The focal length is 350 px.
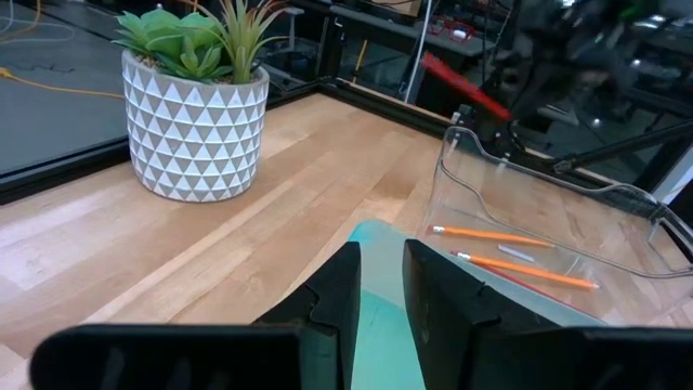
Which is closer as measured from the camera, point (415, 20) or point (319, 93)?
point (319, 93)

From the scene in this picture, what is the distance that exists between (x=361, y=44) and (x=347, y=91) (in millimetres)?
423

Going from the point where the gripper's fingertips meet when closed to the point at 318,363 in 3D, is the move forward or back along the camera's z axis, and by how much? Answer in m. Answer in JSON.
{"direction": "back", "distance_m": 0.065}

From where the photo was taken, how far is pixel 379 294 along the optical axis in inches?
12.31

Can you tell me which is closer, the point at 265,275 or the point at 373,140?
the point at 265,275

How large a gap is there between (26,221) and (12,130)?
6.715 ft

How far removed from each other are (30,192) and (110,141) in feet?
0.301

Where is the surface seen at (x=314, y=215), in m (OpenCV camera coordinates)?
(-0.039, 0.018, 0.386)

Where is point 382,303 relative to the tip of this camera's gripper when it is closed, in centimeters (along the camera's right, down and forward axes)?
(1.9, 7.3, 19.6)

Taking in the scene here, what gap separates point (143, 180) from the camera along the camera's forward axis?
34.5 centimetres

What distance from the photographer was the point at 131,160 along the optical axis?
349mm

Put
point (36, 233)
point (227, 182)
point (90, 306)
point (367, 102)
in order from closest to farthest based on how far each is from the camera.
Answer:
1. point (90, 306)
2. point (36, 233)
3. point (227, 182)
4. point (367, 102)

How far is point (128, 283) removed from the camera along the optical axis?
0.257 m

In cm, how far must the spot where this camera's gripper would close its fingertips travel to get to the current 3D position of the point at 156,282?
22.4

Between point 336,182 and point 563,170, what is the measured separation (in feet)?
1.521

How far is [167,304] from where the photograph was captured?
250 millimetres

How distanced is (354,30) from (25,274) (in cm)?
105.4

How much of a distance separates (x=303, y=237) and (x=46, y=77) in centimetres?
286.2

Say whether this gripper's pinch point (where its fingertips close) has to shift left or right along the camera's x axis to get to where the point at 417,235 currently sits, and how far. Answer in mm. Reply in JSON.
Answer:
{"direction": "right", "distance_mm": 68}

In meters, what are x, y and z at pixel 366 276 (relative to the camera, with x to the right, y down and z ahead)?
(0.015, 0.072, 0.322)

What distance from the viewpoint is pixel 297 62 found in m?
3.262

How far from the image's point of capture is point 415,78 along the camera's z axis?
1.015 metres

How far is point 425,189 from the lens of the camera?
1.656 ft

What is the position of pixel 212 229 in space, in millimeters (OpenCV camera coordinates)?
(-128, 29, 327)

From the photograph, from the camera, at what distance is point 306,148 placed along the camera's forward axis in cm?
51.7

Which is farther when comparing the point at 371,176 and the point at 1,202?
the point at 371,176

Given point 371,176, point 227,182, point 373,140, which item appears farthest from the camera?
point 373,140
